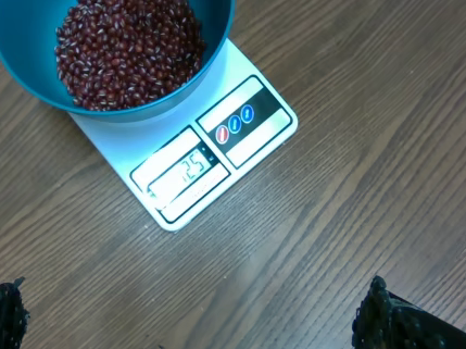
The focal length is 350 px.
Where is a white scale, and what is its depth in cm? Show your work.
Pixel: (179, 156)
Edges: (119, 176), (254, 66)
Size in pixels = √((254 − 119)² + (176 − 66)²) = 174 px
Actual size ≈ 15.2 cm
Depth = focal length × actual size / size in pixels = 350 × 15.2 / 174 = 30.6 cm
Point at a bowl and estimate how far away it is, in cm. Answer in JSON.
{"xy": [27, 4], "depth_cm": 26.6}
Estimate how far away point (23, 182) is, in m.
0.315
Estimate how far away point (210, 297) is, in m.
0.294
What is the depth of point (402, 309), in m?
0.078
